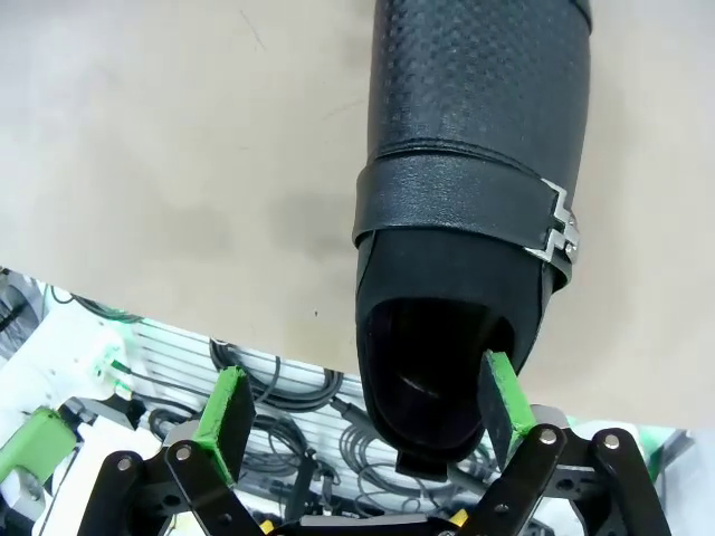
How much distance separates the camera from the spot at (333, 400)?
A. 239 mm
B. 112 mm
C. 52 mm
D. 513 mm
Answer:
D
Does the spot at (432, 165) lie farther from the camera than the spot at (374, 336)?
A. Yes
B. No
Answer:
B
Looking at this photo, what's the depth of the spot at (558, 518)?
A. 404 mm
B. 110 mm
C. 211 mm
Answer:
A
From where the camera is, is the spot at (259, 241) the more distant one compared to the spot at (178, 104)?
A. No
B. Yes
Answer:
B
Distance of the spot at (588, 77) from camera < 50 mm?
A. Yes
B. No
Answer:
B
